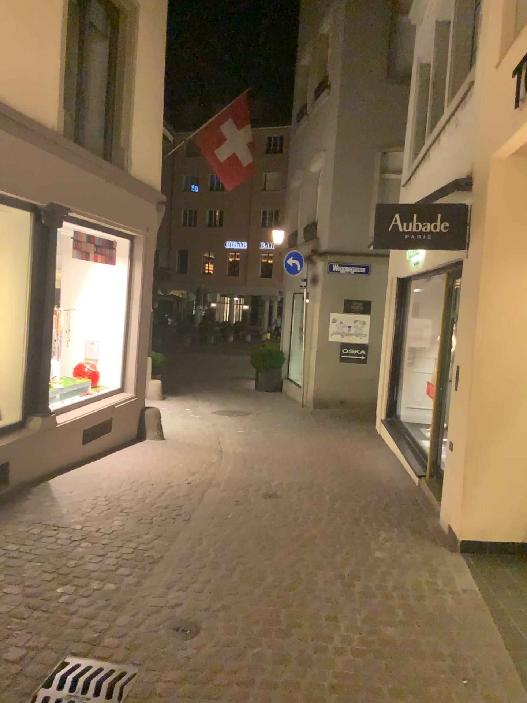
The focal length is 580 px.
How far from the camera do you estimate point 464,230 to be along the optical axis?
458 centimetres

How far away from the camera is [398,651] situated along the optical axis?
291cm

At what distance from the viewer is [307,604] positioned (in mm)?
3346

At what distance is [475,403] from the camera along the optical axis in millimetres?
4281

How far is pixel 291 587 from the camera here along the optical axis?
355 centimetres

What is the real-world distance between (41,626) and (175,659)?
73cm

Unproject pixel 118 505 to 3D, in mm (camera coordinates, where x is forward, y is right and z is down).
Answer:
(4836, -1195, 1336)

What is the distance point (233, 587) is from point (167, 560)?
570 mm

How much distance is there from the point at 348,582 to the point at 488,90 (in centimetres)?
336

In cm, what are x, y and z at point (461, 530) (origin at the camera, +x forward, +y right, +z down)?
(436, 148, 139)

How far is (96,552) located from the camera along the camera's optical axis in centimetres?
388

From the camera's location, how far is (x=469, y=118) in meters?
4.21

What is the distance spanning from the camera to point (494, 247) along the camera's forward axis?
13.5 feet

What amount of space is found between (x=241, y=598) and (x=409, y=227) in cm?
309

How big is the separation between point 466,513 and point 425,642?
1.54 metres

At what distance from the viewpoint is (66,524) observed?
4.30 meters

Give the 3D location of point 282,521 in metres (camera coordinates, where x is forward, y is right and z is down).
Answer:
(4.73, 0.16, 1.44)
